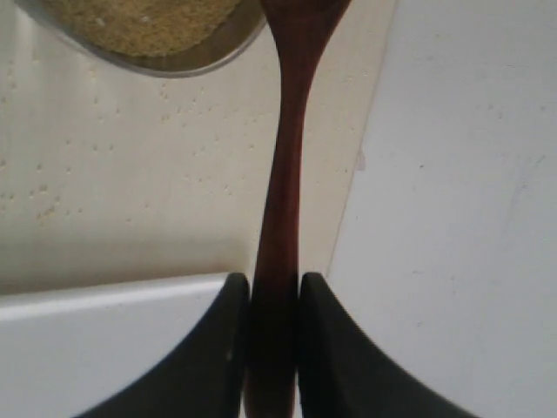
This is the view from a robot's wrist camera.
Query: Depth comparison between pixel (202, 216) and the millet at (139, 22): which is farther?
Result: Pixel (202, 216)
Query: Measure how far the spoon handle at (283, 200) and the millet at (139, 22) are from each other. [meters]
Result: 0.124 metres
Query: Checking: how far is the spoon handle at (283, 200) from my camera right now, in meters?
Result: 0.109 metres
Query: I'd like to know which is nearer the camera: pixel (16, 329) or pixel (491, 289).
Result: Pixel (16, 329)
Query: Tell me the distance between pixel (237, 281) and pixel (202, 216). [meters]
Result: 0.203 metres
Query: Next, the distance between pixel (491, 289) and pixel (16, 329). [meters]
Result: 0.344 metres
